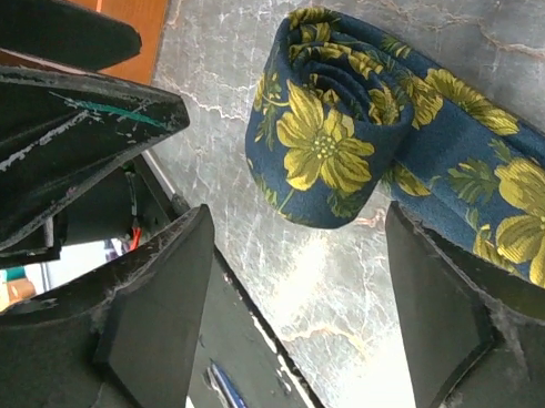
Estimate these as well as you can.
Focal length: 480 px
**Please report the distance between the lens and the point seen at (330, 122). Roughly is fine.**
approx. 16 cm

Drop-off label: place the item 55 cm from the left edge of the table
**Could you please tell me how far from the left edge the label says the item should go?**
55 cm

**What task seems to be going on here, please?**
It looks like a strip of floral fabric, possibly a necktie, is being rolled up or unrolled.

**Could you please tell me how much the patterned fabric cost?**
Sorry, the photo can't tell me that.

**How far left or right of the fingertips is the point seen at (330, 122)? Roughly is fine.**
right by 1 cm

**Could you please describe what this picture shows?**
A dark gripper is positioned over a grey marbled surface where a blue fabric strip with yellow flowers lies partly rolled up.

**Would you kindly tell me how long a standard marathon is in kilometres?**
About 42.2 kilometres.

